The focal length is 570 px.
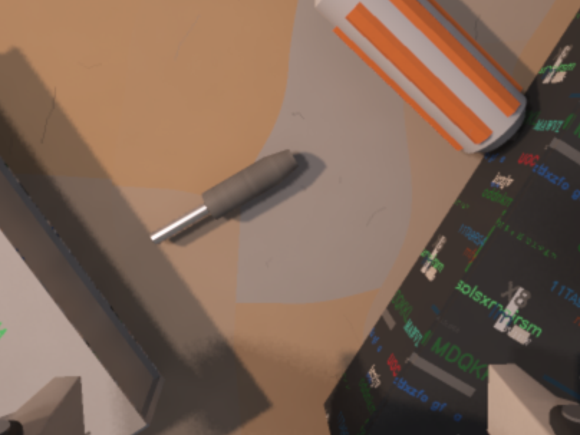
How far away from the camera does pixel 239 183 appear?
0.487 ft

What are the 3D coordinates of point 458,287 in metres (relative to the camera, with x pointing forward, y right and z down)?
(0.136, 0.039, 0.016)

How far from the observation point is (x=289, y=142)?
15.5 centimetres

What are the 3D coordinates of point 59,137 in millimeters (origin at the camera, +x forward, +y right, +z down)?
(151, -63, -22)

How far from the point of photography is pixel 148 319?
0.535 ft

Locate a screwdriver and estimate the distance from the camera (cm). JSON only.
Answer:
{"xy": [388, 19], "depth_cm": 13.0}

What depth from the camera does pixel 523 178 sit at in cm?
13.3

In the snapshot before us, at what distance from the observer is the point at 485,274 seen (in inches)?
5.29

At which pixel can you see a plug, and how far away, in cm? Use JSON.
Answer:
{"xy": [231, 193], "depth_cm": 14.9}

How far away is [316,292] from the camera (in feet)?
0.539

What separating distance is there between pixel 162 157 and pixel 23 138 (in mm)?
38

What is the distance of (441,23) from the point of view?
133 millimetres

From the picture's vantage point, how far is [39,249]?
147mm
